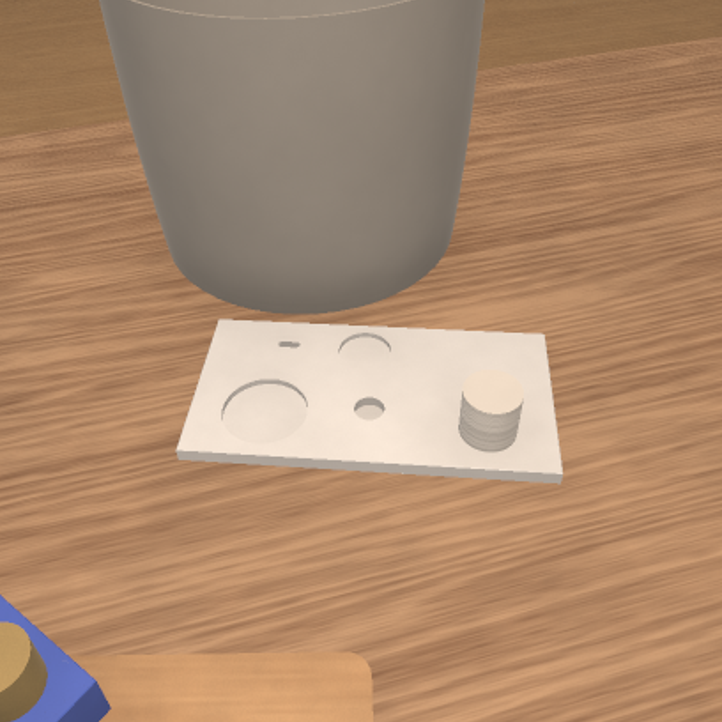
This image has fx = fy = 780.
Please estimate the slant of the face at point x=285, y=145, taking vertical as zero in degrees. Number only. 2
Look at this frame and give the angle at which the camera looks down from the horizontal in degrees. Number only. 45
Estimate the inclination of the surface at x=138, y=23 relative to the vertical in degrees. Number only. 0
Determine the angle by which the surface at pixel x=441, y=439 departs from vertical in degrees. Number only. 90
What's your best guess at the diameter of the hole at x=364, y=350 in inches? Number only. 1.2
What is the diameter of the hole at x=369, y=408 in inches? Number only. 0.7
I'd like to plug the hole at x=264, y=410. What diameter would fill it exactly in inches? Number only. 1.9
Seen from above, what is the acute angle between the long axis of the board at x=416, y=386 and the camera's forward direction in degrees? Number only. 84
